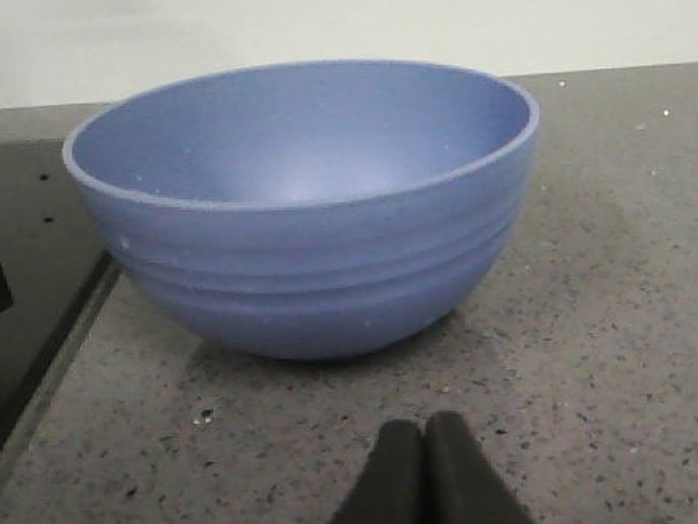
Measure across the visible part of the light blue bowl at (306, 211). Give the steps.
Physical span ≈ 12.1 cm
Opposite edges: (90, 209), (517, 209)
Span in pixels = 517 − 90 = 427 px
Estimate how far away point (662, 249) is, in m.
0.320
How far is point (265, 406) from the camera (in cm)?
24.0
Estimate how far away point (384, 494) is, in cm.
8.9
